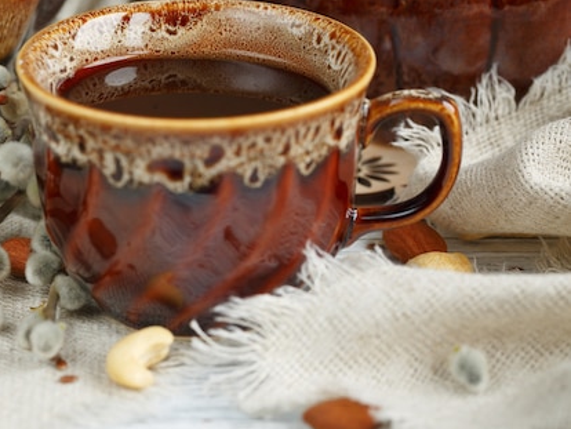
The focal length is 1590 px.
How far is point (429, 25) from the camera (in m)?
0.50
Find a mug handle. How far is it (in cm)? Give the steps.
Pixel: (443, 171)
Edge pixels: (393, 226), (432, 90)
Span in pixels = √((432 − 393)² + (226 − 90)²) = 141 px
Physical span ≈ 4.0 cm
Distance from the camera = focal length × physical span ÷ span in pixels = 1590 × 4.0 ÷ 141 = 45.1 cm
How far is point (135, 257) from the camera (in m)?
0.42
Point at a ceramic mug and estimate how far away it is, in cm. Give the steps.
Pixel: (207, 156)
Edge pixels: (37, 160), (459, 135)
Span in pixels = √((459 − 37)² + (160 − 135)²) = 423 px
Physical span ≈ 11.3 cm
Distance from the camera = focal length × physical span ÷ span in pixels = 1590 × 11.3 ÷ 423 = 42.5 cm
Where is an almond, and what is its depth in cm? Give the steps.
Pixel: (341, 420)
Edge pixels: (302, 414), (378, 424)
Span in pixels = √((378 − 302)² + (424 − 414)²) = 77 px
Physical span ≈ 1.9 cm
Distance from the camera = focal length × physical span ÷ span in pixels = 1590 × 1.9 ÷ 77 = 39.2 cm
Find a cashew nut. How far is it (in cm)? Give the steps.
Pixel: (138, 356)
Edge pixels: (113, 381), (167, 330)
Span in pixels = √((167 − 113)² + (381 − 330)²) = 74 px
Physical span ≈ 2.0 cm
Distance from the camera = focal length × physical span ÷ span in pixels = 1590 × 2.0 ÷ 74 = 43.0 cm
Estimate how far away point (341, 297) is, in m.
0.43
